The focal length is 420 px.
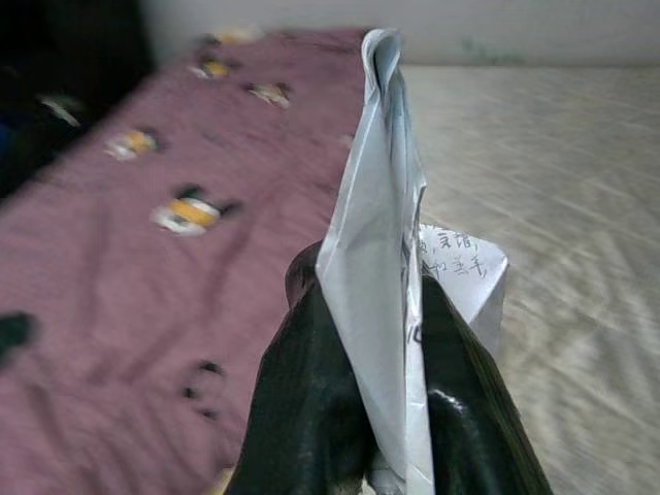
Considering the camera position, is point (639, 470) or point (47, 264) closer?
point (639, 470)

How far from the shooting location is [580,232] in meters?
0.610

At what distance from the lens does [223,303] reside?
1.656 ft

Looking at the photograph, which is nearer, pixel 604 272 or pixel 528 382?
pixel 528 382

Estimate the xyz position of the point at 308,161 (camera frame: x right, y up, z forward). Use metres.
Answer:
(-0.038, 0.150, 0.763)

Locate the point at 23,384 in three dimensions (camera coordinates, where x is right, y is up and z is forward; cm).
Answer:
(-28.2, -12.9, 38.6)

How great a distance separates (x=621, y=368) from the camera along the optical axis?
441mm

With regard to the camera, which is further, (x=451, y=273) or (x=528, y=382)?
(x=528, y=382)

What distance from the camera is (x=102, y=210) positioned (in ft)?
2.249

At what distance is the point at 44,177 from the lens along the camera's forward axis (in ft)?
2.644

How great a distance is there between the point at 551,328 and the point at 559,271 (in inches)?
4.04

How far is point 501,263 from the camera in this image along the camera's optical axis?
0.363 ft

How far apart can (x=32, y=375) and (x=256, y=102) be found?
0.703 metres

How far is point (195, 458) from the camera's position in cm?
35.6

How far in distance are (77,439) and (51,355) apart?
0.169m

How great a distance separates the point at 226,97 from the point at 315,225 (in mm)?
520

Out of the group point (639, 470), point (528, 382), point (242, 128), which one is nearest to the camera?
point (639, 470)

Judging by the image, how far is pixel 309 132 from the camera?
846 mm

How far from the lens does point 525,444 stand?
0.058 metres

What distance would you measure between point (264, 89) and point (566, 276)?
30.16 inches

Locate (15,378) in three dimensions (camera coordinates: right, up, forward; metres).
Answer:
(-0.325, -0.140, 0.435)

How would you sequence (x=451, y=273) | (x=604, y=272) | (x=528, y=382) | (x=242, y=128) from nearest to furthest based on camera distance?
(x=451, y=273)
(x=528, y=382)
(x=604, y=272)
(x=242, y=128)

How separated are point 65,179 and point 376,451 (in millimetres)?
902
